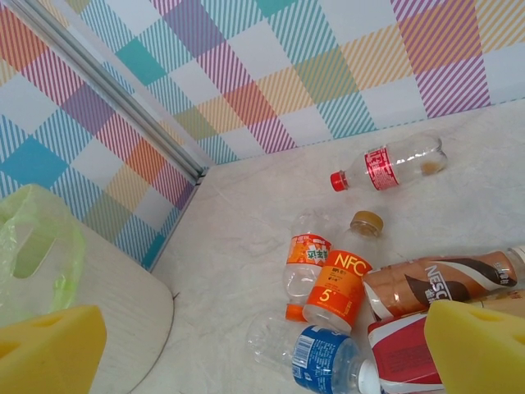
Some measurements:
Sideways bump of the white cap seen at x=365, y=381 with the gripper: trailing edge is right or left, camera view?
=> left
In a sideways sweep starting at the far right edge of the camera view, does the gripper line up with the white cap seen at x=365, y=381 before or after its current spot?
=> before
